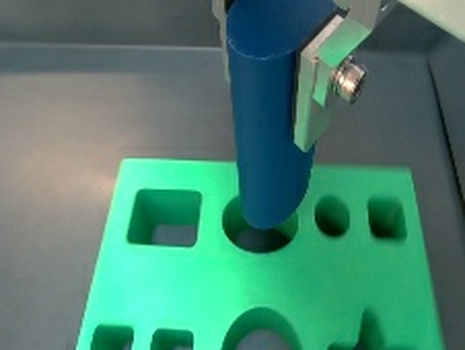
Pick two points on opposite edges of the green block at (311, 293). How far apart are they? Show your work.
True size ≈ 22.6 cm
Edge pixels: (91, 293), (431, 293)
Size in pixels = 431 − 91 = 340 px
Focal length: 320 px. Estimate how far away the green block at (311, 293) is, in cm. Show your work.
Depth = focal length × true size ÷ size in pixels = 320 × 22.6 ÷ 340 = 21.3 cm
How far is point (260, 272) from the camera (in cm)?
21.8
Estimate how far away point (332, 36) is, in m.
0.106
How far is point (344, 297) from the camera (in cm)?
20.9
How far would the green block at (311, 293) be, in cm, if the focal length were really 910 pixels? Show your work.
Depth = focal length × true size ÷ size in pixels = 910 × 22.6 ÷ 340 = 60.5 cm
